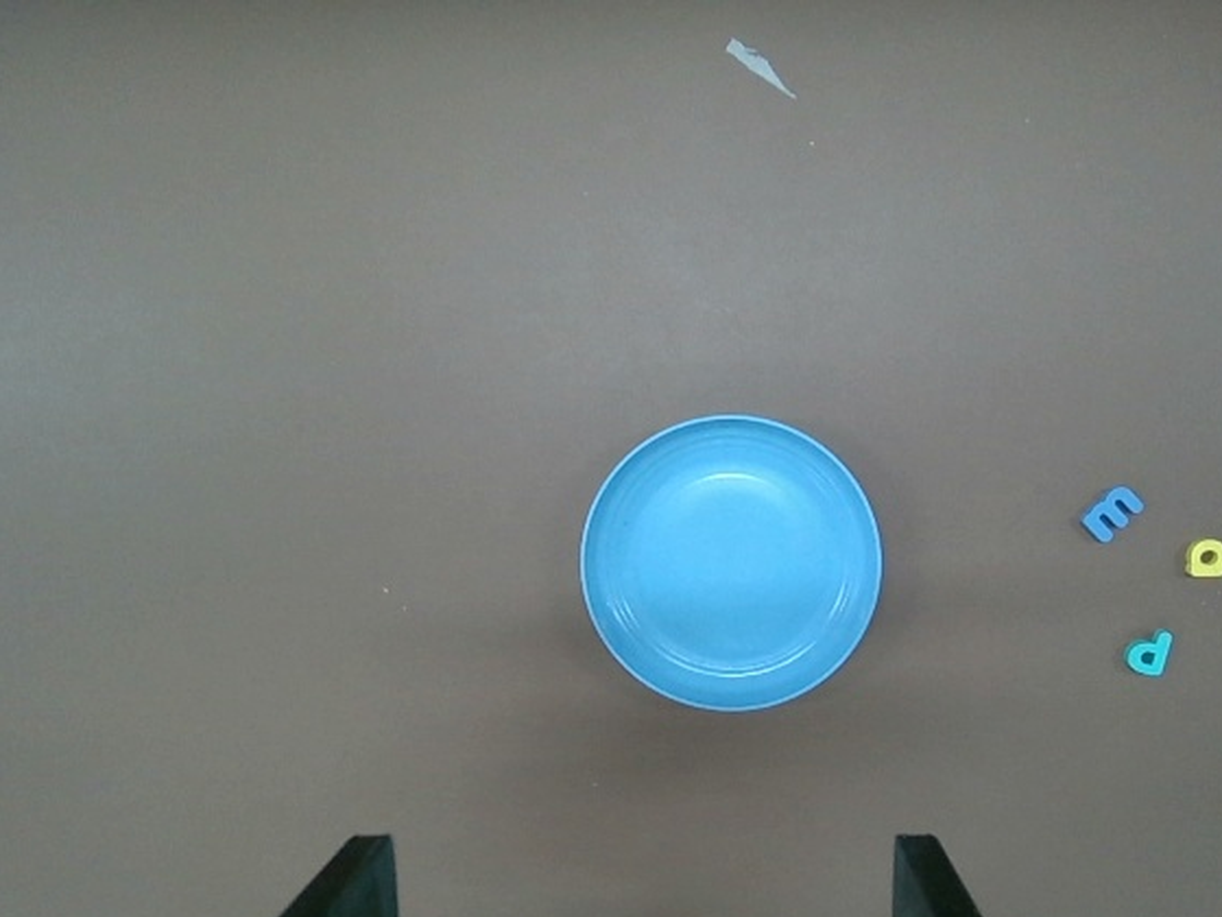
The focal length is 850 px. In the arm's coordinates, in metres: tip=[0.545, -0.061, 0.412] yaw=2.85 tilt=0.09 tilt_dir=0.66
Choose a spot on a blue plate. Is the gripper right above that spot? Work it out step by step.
Blue plate: pixel (729, 540)
Going straight down, the gripper lands at: (717, 527)
Error right in the picture ≈ 0.008 m
Error up in the picture ≈ -0.008 m
Picture right, in the arm's axes = (cos(yaw), sin(yaw)) = (cos(2.85), sin(2.85)) = (-0.958, 0.287)
Picture up, in the arm's axes = (-sin(yaw), cos(yaw)) = (-0.287, -0.958)
Move = error right * picture right + error up * picture up = 0.008 * (-0.958, 0.287) + (-0.008) * (-0.287, -0.958) = (-0.005, 0.010) m
New position = tip + move = (0.545, -0.061) + (-0.005, 0.010) = (0.540, -0.051) m
Distance to move = sqrt((-0.005)^2 + 0.010^2) = 0.011 m
Lined up (within 0.02 m)? 0.011 < 0.02, so yes
